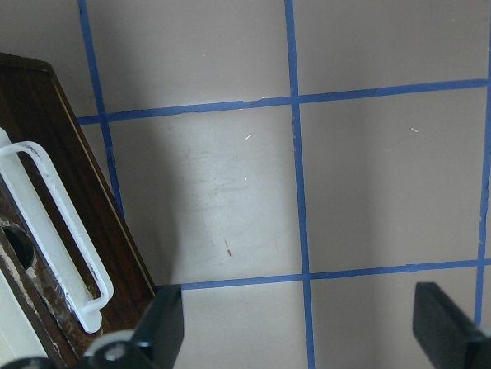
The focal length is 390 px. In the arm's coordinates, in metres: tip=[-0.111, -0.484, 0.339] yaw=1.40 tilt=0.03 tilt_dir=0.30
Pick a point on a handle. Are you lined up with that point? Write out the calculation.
Handle: pixel (83, 305)
Spot straight below the gripper: (280, 164)
Gap right in the image ≈ -0.187 m
Gap up in the image ≈ -0.101 m
Image right, in the arm's axes = (cos(yaw), sin(yaw)) = (cos(1.40), sin(1.40)) = (0.170, 0.985)
Image up, in the arm's axes = (-sin(yaw), cos(yaw)) = (-0.985, 0.170)
Move = gap right × image right + gap up × image up = -0.187 × (0.170, 0.985) + (-0.101) × (-0.985, 0.170) = (0.068, -0.201) m
Goal = tip + move = (-0.111, -0.484) + (0.068, -0.201) = (-0.043, -0.685) m
Distance to move = √(0.068² + (-0.201)²) = 0.212 m
Lined up (within 0.02 m)? 0.212 ≥ 0.02, so no
